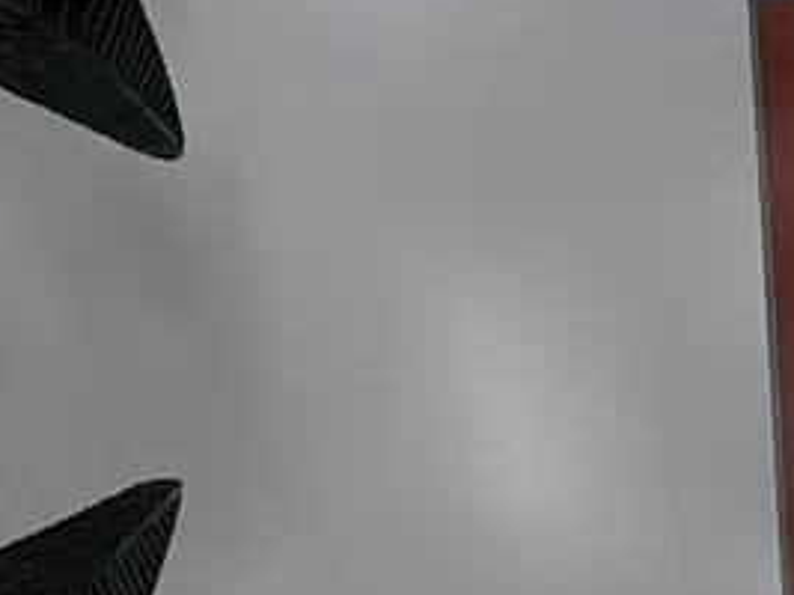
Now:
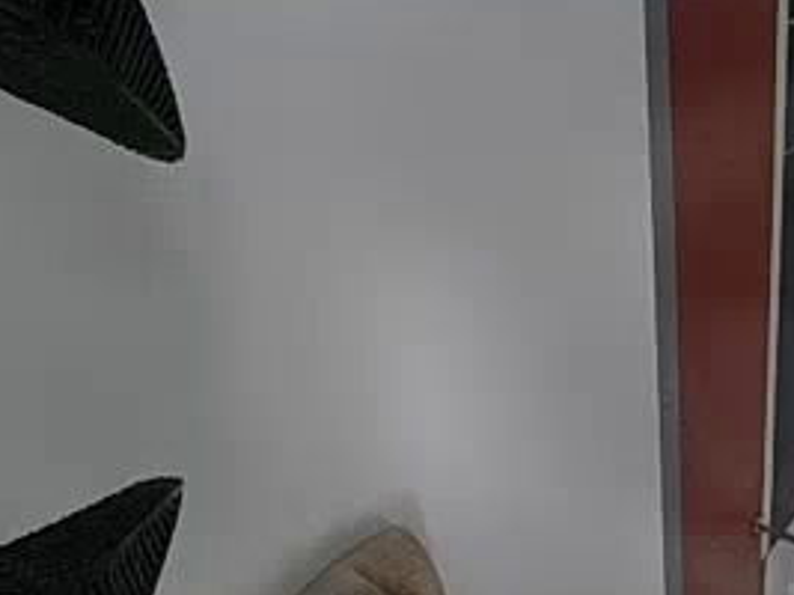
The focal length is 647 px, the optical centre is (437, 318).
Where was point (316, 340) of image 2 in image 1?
[424, 369]
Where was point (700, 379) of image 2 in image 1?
out of view
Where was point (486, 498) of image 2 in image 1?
[593, 532]
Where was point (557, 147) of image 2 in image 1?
[661, 167]
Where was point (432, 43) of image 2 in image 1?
[534, 68]
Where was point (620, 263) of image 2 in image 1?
[728, 284]
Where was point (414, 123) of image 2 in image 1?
[518, 149]
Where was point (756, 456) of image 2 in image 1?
out of view
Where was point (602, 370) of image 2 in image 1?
[712, 397]
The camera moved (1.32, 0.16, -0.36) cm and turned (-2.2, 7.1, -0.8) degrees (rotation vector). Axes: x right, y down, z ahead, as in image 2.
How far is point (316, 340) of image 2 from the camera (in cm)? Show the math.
Same point in image 1: (424, 369)
Lens distortion: small
Corrected for the turn = (424, 369) rotated by (2.2, -7.1, 0.8) degrees = (343, 344)
Parallax in x = 343 - 316 = 27 px
Pixels from centre = 343 - 437 = -94 px
Depth = (focal length * move right - pixels from centre * move ahead) / parallax = (647 * 1.32 - (-94) * (-0.36)) / 27 = (854.04 - 33.84) / 27 = 820.2 / 27 = 30.4 cm
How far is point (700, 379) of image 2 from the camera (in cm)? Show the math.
Same point in image 1: out of view, so can't triangulate
Estimated depth ≈ 252.8 cm
